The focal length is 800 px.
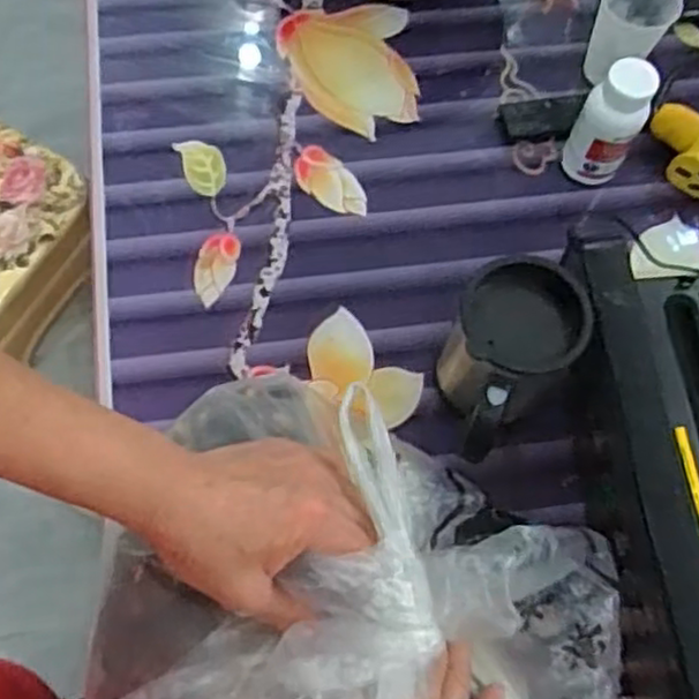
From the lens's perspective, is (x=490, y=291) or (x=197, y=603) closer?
(x=197, y=603)

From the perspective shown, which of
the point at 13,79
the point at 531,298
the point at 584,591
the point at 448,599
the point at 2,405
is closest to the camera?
the point at 2,405

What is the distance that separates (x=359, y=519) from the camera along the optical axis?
0.402 metres

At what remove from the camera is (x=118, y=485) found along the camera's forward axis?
0.369 metres

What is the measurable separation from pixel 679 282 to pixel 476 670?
0.370 metres

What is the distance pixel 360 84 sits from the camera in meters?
0.745

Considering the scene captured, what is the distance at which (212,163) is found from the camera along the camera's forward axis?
2.274ft

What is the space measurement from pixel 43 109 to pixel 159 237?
1066 mm

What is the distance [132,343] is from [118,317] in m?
0.026

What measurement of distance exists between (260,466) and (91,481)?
0.271 feet

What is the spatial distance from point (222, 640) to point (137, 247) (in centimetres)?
37.0

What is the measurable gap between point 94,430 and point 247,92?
45.7cm

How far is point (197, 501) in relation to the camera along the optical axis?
378mm

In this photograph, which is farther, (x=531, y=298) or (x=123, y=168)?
(x=123, y=168)

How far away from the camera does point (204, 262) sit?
658 mm

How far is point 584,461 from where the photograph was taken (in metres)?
0.567

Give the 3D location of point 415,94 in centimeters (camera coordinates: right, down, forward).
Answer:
(6.0, -23.2, 74.0)

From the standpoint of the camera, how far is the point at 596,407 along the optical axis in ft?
1.803

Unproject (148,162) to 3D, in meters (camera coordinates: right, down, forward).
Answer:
(-0.175, -0.163, 0.699)

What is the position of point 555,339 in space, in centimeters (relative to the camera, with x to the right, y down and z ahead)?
(13.7, -0.6, 53.8)

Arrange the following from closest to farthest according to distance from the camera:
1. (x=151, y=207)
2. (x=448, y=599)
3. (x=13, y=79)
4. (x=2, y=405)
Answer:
1. (x=2, y=405)
2. (x=448, y=599)
3. (x=151, y=207)
4. (x=13, y=79)

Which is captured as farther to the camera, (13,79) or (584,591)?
(13,79)

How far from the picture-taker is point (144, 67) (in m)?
0.739
